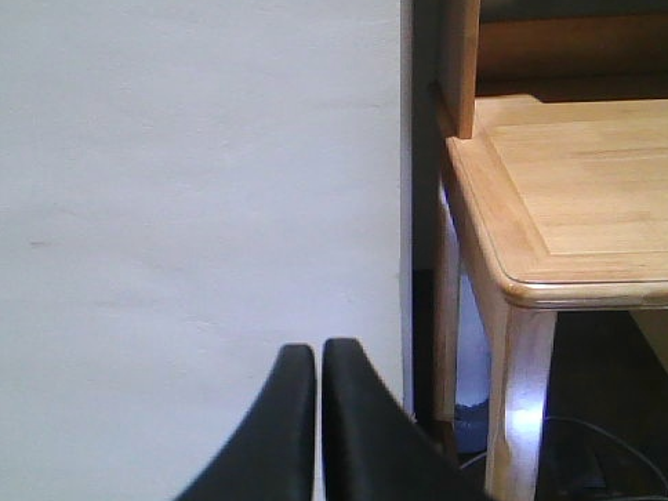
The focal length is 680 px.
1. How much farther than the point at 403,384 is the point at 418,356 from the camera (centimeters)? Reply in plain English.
26.7 cm more distance.
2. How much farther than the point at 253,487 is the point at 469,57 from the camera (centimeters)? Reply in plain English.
63.0 cm more distance.
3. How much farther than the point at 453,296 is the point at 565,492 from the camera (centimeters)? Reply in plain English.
19.9 cm more distance.
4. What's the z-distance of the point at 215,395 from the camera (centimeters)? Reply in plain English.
The camera is 93.3 cm from the point at 215,395.
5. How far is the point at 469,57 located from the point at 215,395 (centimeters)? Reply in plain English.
Roughly 54.6 cm.
